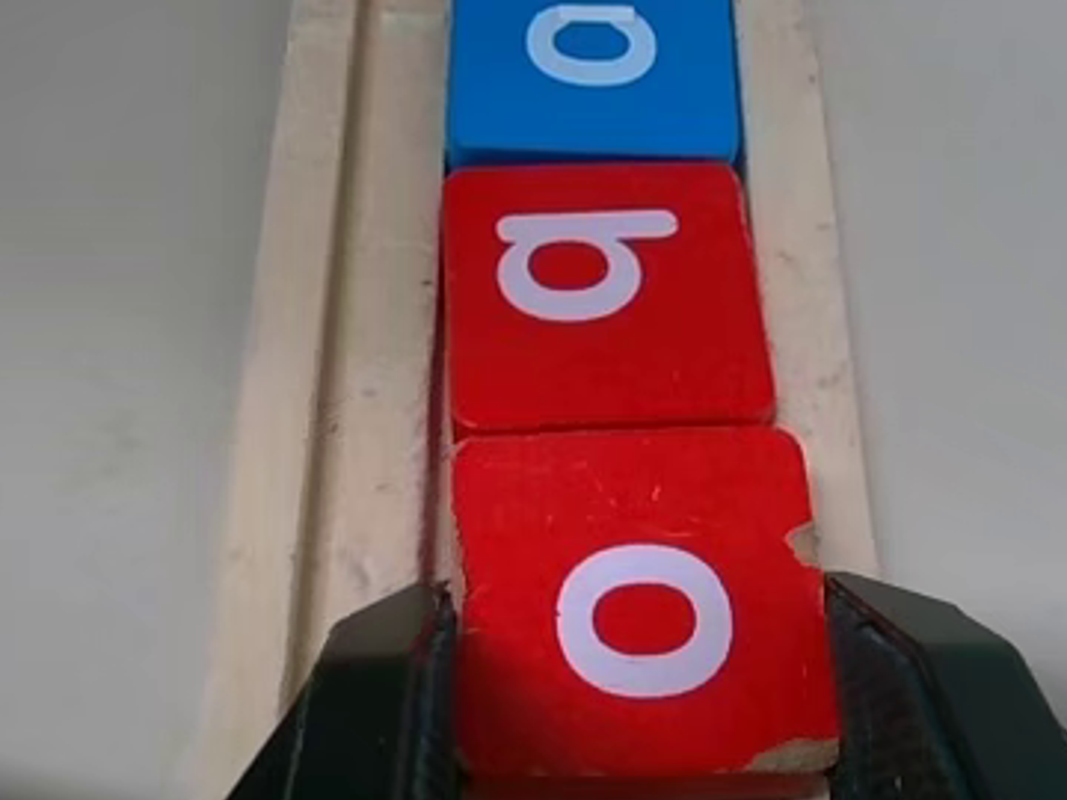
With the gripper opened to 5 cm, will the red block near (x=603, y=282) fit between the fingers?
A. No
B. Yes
B. Yes
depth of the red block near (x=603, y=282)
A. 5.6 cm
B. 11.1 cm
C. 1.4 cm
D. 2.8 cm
B. 11.1 cm
